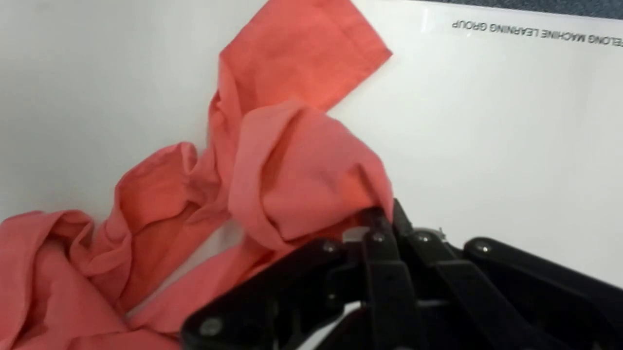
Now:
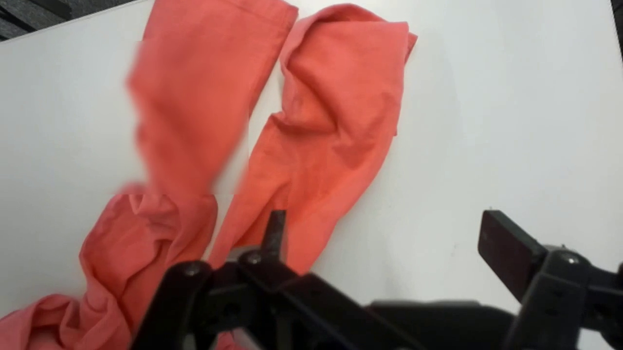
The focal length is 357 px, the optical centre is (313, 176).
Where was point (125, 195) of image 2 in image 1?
[178, 152]
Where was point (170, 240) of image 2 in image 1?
[199, 205]
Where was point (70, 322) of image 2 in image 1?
[83, 240]
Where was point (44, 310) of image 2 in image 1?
[64, 221]
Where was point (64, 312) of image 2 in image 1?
[81, 230]
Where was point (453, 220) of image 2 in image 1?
hidden
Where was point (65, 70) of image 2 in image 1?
[170, 21]
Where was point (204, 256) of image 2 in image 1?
[221, 230]
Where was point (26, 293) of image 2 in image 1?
[52, 198]
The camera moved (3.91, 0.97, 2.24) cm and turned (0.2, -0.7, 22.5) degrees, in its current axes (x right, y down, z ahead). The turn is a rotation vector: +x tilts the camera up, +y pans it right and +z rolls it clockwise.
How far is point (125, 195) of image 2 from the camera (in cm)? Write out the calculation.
In image 1: (178, 152)
Lens distortion: small
Corrected for the turn = (178, 152) rotated by (-0.2, 0.7, -22.5) degrees = (184, 206)
Parallax in x = 184 - 125 = 59 px
Pixels from centre = 184 - 313 = -129 px
Depth = (focal length × move right - pixels from centre × move ahead) / parallax = (357 × 3.91 - (-129) × 2.24) / 59 = (1395.87 - (-288.96)) / 59 = 1684.83 / 59 = 28.6 cm
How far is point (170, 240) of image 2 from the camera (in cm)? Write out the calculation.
In image 1: (199, 205)
Lens distortion: small
Corrected for the turn = (199, 205) rotated by (-0.2, 0.7, -22.5) degrees = (224, 247)
Parallax in x = 224 - 170 = 54 px
Pixels from centre = 224 - 313 = -89 px
Depth = (focal length × move right - pixels from centre × move ahead) / parallax = (357 × 3.91 - (-89) × 2.24) / 54 = (1395.87 - (-199.36)) / 54 = 1595.23 / 54 = 29.5 cm
